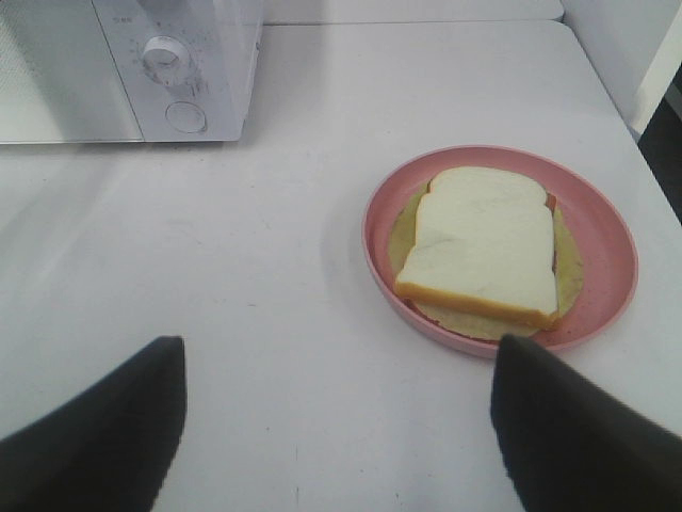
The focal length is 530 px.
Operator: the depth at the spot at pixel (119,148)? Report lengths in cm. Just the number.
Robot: 54.0
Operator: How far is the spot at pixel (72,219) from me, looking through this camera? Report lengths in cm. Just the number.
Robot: 48.1
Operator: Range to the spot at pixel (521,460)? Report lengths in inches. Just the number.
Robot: 4.2
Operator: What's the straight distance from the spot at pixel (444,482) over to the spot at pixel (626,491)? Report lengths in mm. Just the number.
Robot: 291
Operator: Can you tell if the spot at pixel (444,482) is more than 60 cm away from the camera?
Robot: No
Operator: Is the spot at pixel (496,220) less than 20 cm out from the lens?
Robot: No
